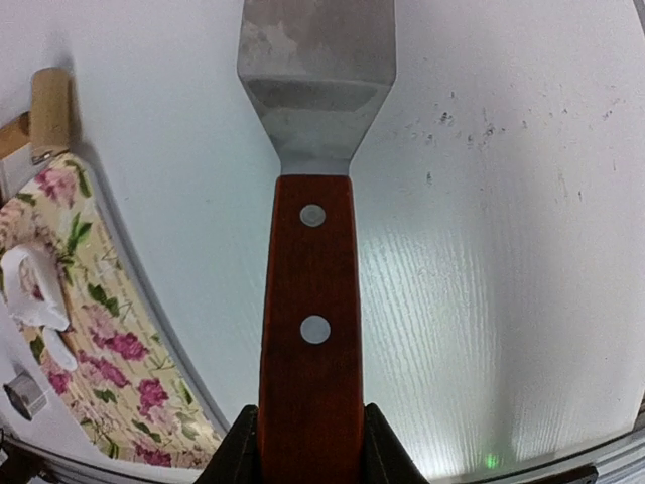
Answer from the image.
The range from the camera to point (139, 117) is 193 mm.
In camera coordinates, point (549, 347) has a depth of 188 mm.
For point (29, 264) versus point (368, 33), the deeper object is point (29, 264).
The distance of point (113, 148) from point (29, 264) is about 167 mm.
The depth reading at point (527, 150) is 159 mm.
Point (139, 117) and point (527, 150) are 232 mm apart.
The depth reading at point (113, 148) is 203 mm.
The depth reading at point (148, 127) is 194 mm.
